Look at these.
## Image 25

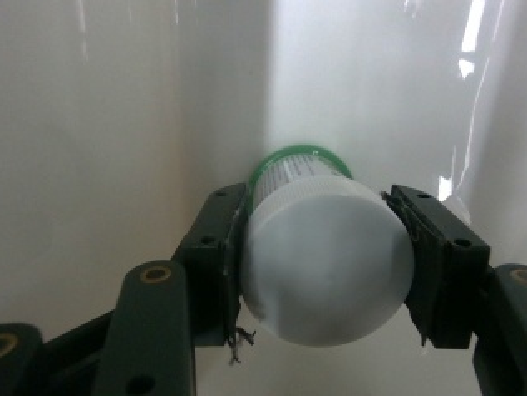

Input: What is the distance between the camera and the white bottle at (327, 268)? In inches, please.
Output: 3.1
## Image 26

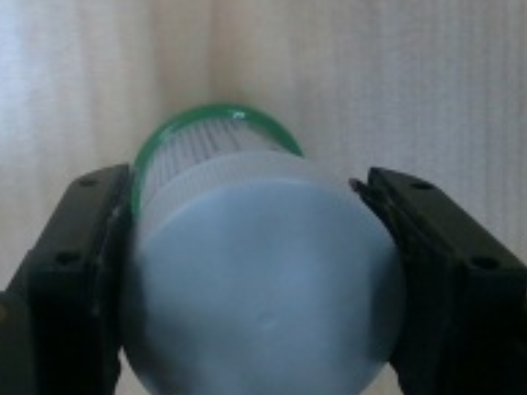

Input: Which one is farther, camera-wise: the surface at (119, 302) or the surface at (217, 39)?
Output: surface at (217, 39)
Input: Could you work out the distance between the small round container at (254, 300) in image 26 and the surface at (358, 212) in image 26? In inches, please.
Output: 0.7
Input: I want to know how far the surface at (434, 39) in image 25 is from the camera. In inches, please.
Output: 4.5
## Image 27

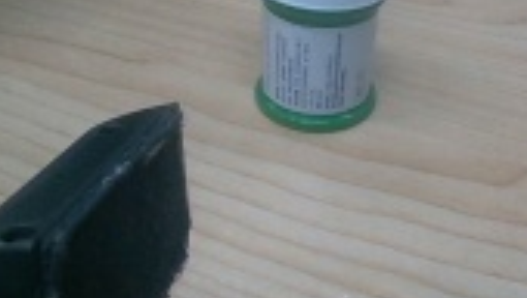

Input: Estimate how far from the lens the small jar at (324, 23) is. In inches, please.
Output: 7.4
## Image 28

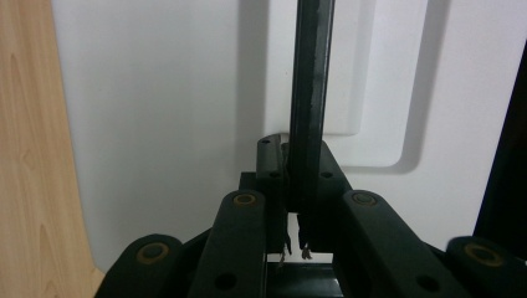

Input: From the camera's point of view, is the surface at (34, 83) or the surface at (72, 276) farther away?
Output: surface at (72, 276)
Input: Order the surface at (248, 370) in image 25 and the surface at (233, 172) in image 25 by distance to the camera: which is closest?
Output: surface at (233, 172) in image 25
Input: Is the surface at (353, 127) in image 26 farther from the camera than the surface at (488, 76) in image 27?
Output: nope
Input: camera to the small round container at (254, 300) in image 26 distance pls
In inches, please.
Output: 3.1
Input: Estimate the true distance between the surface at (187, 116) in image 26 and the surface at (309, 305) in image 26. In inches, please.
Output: 2.8
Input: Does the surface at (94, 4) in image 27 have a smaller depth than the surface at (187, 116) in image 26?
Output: nope
